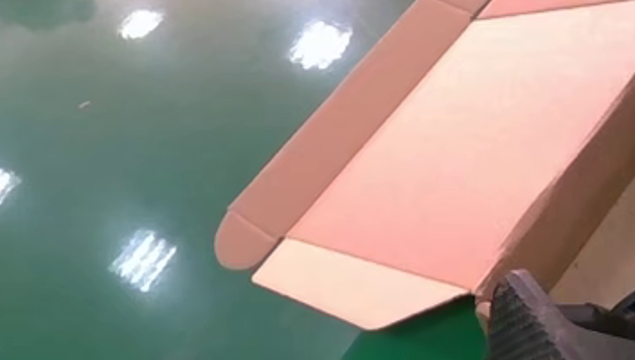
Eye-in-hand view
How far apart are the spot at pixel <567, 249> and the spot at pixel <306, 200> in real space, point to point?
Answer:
176 millimeters
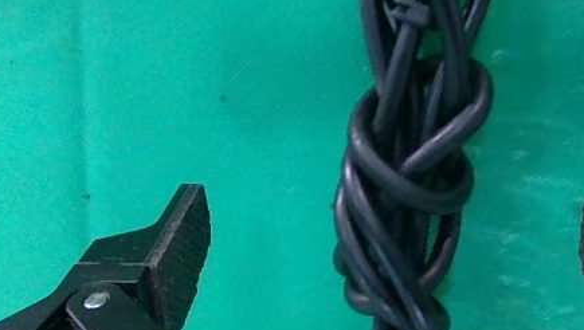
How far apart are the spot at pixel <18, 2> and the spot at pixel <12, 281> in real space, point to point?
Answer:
119 millimeters
